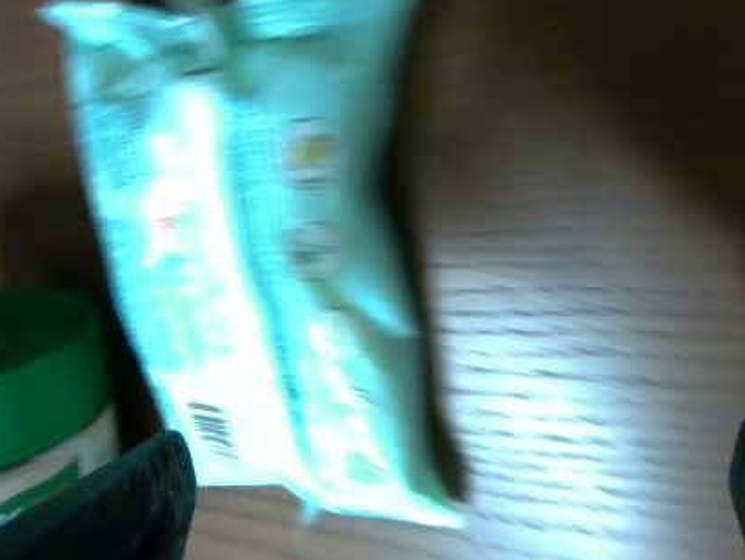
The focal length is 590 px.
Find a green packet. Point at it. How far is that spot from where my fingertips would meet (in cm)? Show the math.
Where the fingertips would meet: at (449, 479), depth ≈ 9.5 cm
Green packet: at (231, 95), depth ≈ 11.2 cm
Forward = object depth - fingertip depth = 11.2 - 9.5 = 1.7 cm
Right of the fingertips ≈ -4.1 cm
Down from the fingertips ≈ -6.7 cm
Distance = √(forward² + right² + down²) = √(1.7² + (-4.1)² + (-6.7)²) = 8.0 cm
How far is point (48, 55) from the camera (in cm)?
15.7
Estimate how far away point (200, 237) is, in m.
0.12
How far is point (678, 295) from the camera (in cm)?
12.5
